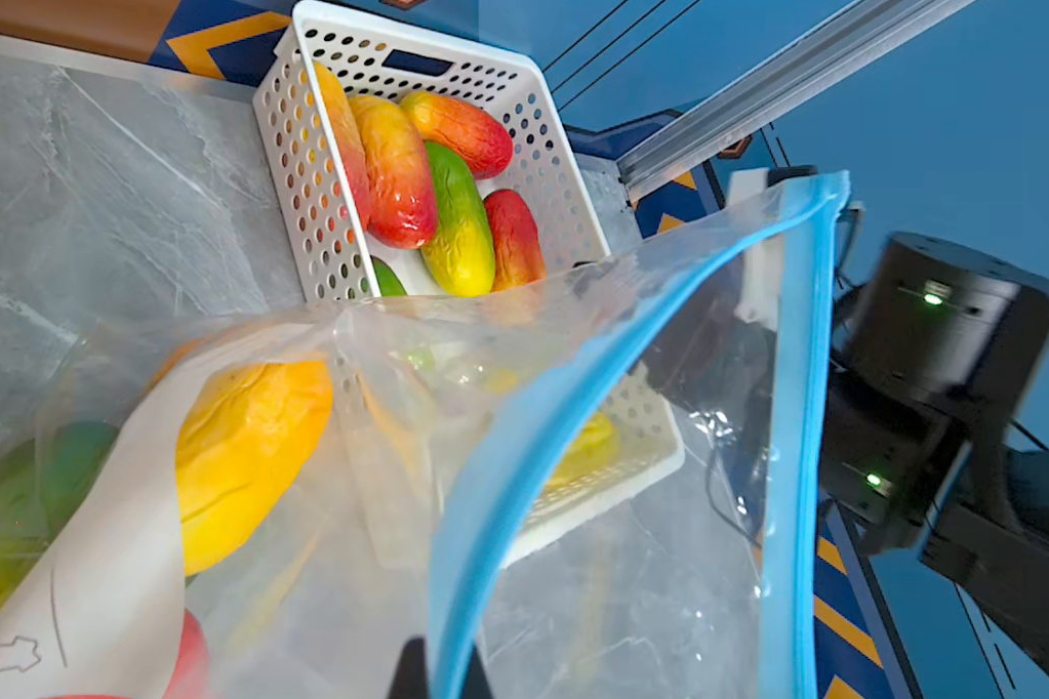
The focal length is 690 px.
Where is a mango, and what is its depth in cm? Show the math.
Position in the image: (393, 147)
Edge pixels: (385, 100), (407, 249)
Span in the image = sqrt((407 - 385)**2 + (249 - 100)**2) = 151 px
Real span ~ 10.5 cm
Distance from the camera = focal length * real span / span in the image = 690 * 10.5 / 151 = 48.0 cm
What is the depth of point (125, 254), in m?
0.391
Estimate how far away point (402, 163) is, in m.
0.497
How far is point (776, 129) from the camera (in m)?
0.752
